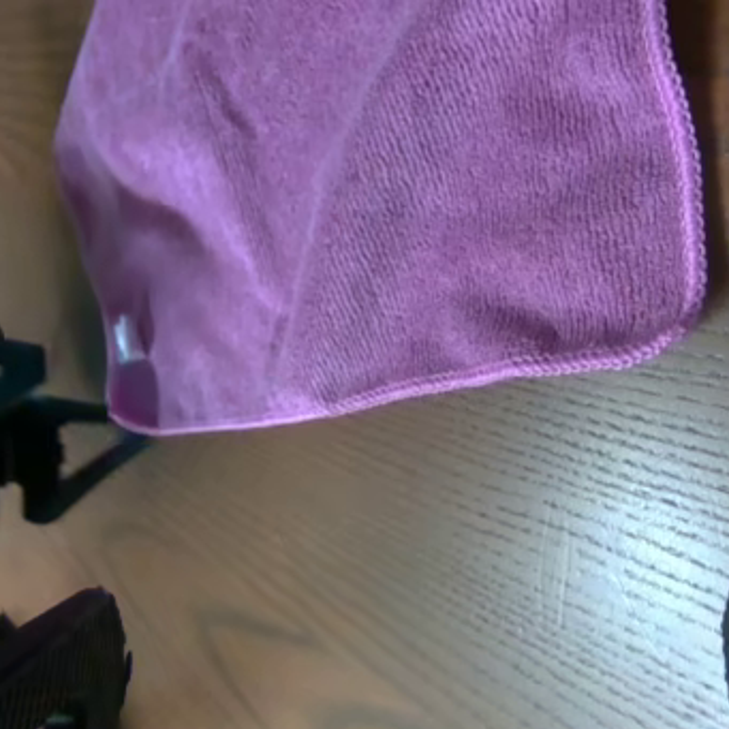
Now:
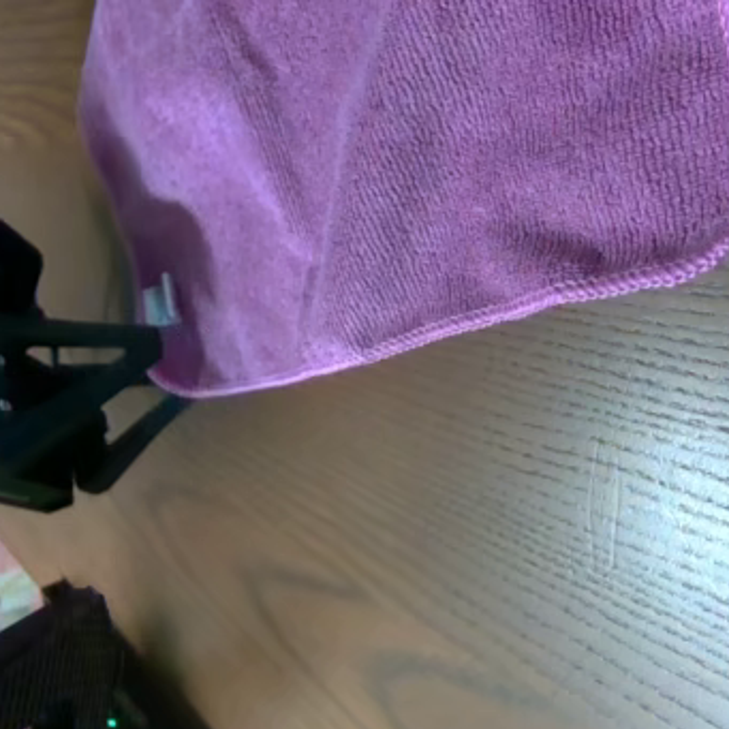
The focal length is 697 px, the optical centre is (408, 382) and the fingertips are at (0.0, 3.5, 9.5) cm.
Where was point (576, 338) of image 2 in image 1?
[532, 407]
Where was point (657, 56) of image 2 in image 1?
[613, 158]
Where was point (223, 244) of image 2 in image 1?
[192, 288]
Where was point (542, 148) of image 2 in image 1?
[506, 230]
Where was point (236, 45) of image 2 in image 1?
[217, 104]
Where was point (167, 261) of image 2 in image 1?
[134, 301]
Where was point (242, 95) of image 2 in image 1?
[220, 149]
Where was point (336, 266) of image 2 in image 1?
[306, 323]
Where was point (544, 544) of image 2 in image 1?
[496, 601]
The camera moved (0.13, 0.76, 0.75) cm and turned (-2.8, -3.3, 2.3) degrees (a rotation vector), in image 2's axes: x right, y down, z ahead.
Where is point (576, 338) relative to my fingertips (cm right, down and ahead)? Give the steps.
In image 1: (532, 407)
Lens distortion: small
With the camera's turn undone = (532, 407) rotated by (2.8, 3.3, -2.3) degrees = (574, 367)
Parallax in y = 367 - 338 = 29 px
Pixels from centre = 367 - 382 = -15 px
Depth = (focal length · move down - pixels from centre · move ahead) / parallax = (697 · 0.76 - (-15) · 0.75) / 29 = (529.72 - (-11.25)) / 29 = 540.97 / 29 = 18.7 cm
Right of the camera = (x - centre x) · depth / focal length = (576 - 408) · 18.7 / 697 = 4.5 cm
Down from the camera = (y - centre y) · depth / focal length = (338 - 382) · 18.7 / 697 = -1.2 cm
Offset = (right, down, depth) - fingertips = (4.5, -1.2, 18.7) - (0.0, 3.5, 9.5) = (4.5, -4.7, 9.2) cm
Between the fingers? no
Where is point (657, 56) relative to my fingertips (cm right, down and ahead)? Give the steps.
In image 1: (613, 158)
Lens distortion: small
With the camera's turn undone = (613, 158) rotated by (2.8, 3.3, -2.3) degrees = (651, 106)
Parallax in y = 106 - 56 = 50 px
Pixels from centre = 106 - 382 = -276 px
Depth = (focal length · move down - pixels from centre · move ahead) / parallax = (697 · 0.76 - (-276) · 0.75) / 50 = (529.72 - (-207)) / 50 = 736.72 / 50 = 14.7 cm
Right of the camera = (x - centre x) · depth / focal length = (657 - 408) · 14.7 / 697 = 5.3 cm
Down from the camera = (y - centre y) · depth / focal length = (56 - 382) · 14.7 / 697 = -6.9 cm
Offset = (right, down, depth) - fingertips = (5.3, -6.9, 14.7) - (0.0, 3.5, 9.5) = (5.3, -10.4, 5.2) cm
Between the fingers? no
